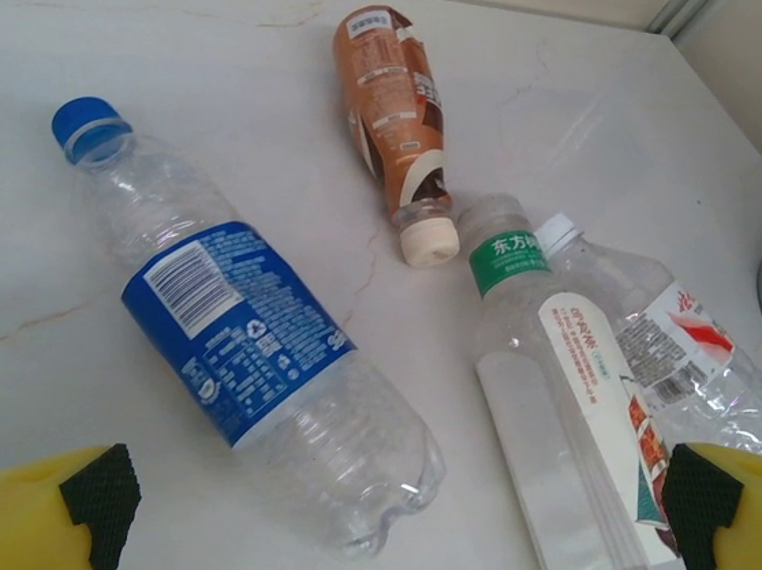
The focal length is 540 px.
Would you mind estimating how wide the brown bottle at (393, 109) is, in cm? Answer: 5.4 centimetres
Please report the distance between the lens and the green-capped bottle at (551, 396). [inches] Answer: 9.2 inches
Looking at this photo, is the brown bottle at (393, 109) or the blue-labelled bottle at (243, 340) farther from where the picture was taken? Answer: the brown bottle
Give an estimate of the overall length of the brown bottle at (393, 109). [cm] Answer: 16.5 centimetres
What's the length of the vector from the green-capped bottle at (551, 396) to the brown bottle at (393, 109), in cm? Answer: 17.8 centimetres
